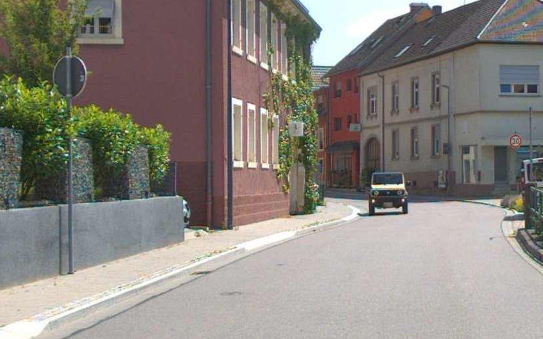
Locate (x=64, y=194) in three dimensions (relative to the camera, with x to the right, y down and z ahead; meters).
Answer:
(-3.17, 0.38, 17.20)

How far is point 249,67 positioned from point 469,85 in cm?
3277

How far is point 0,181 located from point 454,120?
174 ft

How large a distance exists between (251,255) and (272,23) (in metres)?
17.9

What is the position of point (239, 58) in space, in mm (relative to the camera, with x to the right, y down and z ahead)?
(-917, -3059, 31236)

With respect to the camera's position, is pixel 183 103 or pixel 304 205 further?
pixel 304 205

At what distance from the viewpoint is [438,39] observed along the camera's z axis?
69816 mm

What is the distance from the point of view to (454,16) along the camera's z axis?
73.1 m

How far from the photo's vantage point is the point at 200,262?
18575 millimetres

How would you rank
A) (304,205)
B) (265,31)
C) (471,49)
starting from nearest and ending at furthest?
(265,31) → (304,205) → (471,49)

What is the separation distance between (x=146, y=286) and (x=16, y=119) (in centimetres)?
281

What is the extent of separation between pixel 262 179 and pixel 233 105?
426cm

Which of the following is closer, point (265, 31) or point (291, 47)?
point (265, 31)

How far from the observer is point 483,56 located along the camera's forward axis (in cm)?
6161

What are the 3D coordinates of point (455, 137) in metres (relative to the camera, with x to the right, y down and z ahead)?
(11.30, -1.90, 65.06)

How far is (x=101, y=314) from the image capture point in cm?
1198

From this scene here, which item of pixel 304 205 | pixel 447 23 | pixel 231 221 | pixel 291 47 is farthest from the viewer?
pixel 447 23

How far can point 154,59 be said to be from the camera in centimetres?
2944

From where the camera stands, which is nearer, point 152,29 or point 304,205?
point 152,29

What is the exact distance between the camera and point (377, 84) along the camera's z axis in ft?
255

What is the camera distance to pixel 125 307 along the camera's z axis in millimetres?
12704

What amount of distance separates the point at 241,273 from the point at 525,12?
167ft

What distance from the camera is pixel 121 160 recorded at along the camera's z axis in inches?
765
